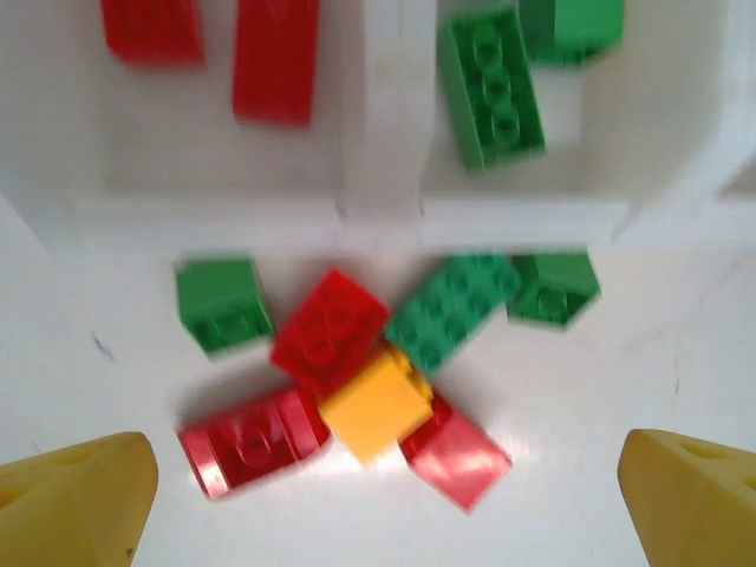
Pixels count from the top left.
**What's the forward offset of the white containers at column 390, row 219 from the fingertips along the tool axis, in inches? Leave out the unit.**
3.9

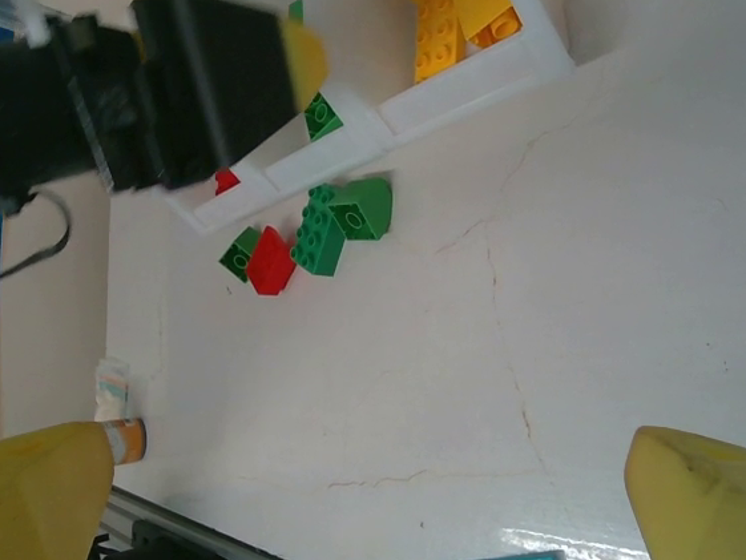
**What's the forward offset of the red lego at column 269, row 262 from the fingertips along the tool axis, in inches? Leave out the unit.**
11.8

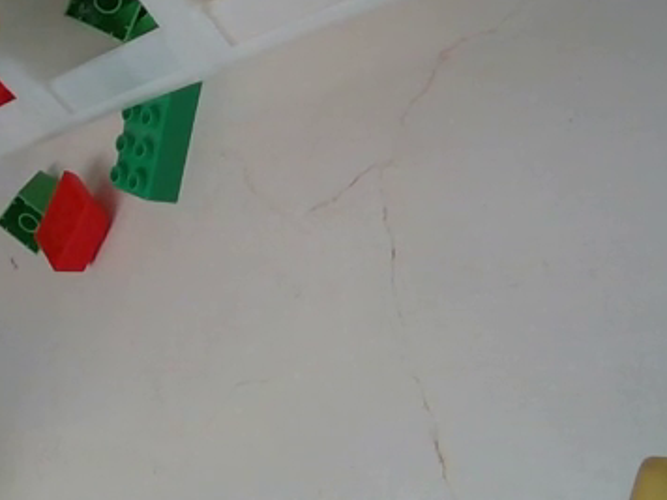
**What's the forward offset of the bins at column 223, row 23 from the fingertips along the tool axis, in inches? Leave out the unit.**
9.0

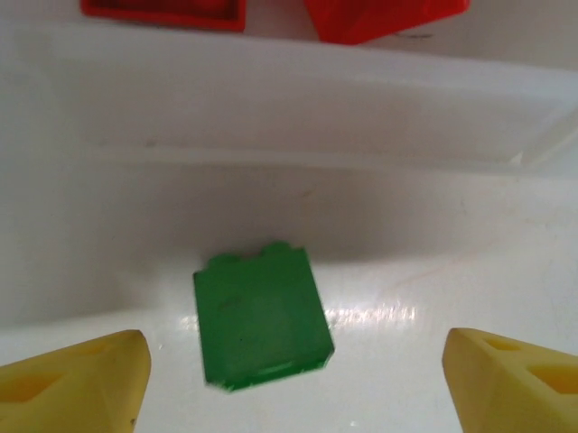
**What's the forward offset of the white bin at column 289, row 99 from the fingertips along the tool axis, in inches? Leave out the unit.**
1.3

